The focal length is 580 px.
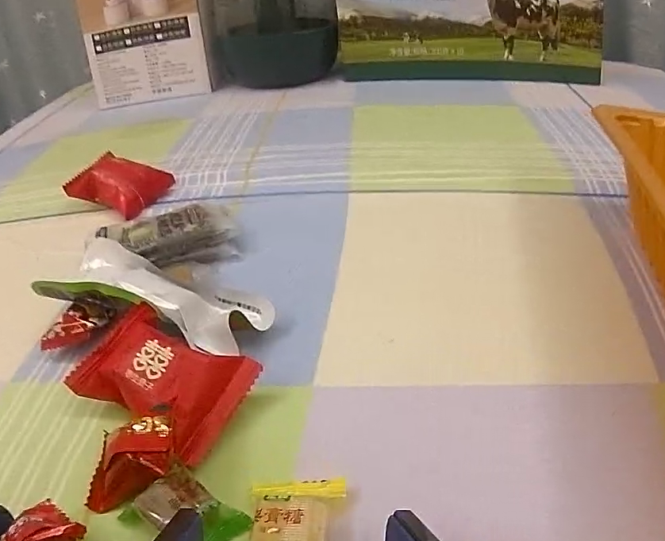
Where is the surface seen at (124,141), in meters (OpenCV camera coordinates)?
(-0.186, -0.124, 0.514)

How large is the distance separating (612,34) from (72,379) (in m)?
0.79

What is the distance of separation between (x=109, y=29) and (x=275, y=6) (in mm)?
180

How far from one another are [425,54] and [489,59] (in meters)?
0.07

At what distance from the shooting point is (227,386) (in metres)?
0.22

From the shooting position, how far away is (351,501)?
186 mm

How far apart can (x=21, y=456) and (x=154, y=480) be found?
0.241 feet

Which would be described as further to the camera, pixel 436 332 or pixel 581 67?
pixel 581 67

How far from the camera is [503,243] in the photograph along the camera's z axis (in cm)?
31.6

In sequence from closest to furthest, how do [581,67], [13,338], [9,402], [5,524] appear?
[5,524]
[9,402]
[13,338]
[581,67]

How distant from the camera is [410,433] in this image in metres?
0.21

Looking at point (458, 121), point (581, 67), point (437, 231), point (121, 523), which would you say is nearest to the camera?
point (121, 523)

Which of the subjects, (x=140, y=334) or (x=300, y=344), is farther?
(x=300, y=344)

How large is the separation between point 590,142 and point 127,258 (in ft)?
1.15

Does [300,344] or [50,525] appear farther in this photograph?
[300,344]

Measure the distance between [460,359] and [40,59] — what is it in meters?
0.88

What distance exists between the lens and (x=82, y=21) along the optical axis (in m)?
0.57

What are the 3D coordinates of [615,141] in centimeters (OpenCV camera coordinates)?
(14.1, -6.9, 27.1)

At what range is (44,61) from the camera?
0.84 m

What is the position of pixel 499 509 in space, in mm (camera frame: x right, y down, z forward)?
(56, 76, 178)

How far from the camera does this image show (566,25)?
21.40 inches

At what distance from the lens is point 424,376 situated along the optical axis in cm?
23.4

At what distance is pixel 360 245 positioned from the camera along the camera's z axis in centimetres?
32.2
